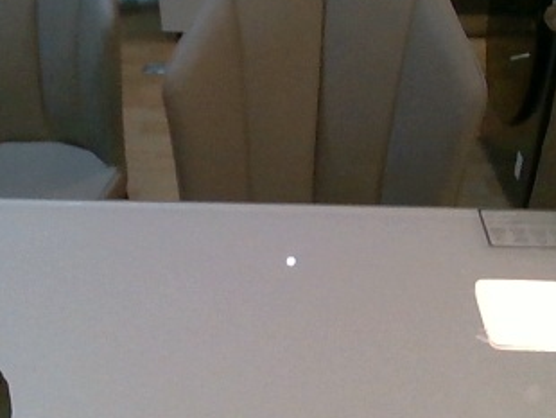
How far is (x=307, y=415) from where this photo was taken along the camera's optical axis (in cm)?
55.6

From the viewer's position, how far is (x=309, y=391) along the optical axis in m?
0.578

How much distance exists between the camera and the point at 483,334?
650mm

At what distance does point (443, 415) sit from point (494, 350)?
0.099m

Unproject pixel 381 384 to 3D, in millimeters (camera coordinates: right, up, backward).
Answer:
(85, -145, -588)

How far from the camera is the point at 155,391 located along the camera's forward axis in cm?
57.3

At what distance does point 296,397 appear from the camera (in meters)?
0.572

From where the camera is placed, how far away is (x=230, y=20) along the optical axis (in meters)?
1.030

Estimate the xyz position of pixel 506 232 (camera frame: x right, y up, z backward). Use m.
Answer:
(0.248, -0.026, -0.788)

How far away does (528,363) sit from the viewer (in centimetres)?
61.8

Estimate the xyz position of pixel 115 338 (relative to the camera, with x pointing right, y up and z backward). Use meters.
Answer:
(-0.146, -0.116, -0.631)

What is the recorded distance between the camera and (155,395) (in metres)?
0.569

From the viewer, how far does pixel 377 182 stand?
1.101 meters
